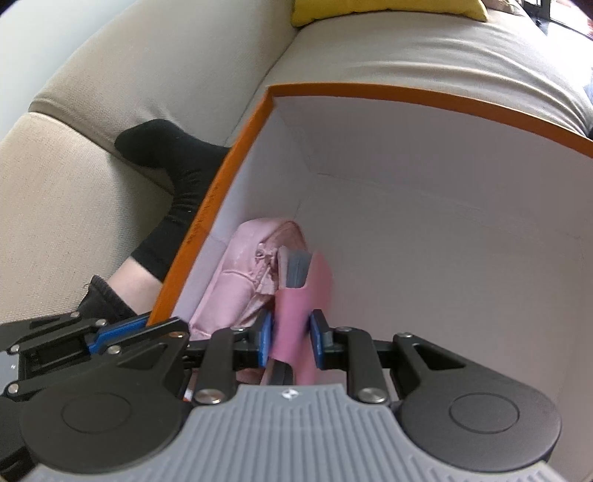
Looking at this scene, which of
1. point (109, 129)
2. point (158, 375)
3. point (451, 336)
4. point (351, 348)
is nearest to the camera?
point (158, 375)

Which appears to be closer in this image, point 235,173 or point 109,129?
point 235,173

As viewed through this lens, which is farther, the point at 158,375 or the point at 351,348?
the point at 351,348

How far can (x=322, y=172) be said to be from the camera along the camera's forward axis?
268 mm

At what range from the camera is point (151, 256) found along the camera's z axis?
246 mm

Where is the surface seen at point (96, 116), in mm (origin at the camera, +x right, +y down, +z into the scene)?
(-269, -183, 275)

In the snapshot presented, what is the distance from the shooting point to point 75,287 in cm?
26.6

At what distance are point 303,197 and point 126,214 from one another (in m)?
0.238

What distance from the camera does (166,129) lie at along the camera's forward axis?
0.296m

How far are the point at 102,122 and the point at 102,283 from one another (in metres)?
0.230

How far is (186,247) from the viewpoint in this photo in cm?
16.7

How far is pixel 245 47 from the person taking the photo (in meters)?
0.429

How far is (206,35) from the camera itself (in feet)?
1.205

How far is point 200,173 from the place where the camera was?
0.958 feet

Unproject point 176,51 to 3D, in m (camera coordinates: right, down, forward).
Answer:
(-0.192, -0.326, 0.337)

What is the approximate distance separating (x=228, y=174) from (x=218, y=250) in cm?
5.3

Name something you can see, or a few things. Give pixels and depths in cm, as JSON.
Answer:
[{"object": "box", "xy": [408, 96], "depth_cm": 14.3}, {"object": "pink case", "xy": [297, 308], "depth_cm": 13.6}]

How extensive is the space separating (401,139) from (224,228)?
0.143 m
